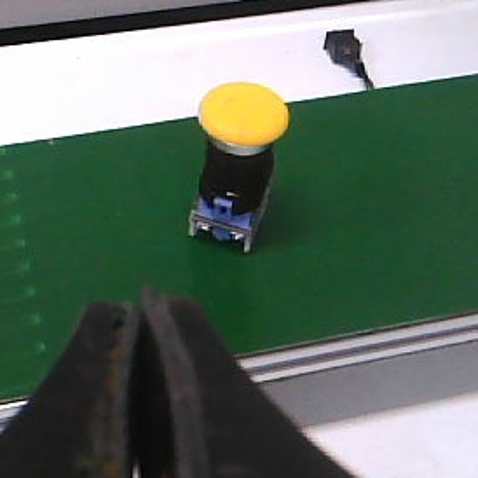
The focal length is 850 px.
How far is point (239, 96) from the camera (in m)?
0.34
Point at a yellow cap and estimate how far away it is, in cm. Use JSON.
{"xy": [239, 112], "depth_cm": 33.9}
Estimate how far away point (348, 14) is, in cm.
65.5
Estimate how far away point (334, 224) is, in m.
0.41
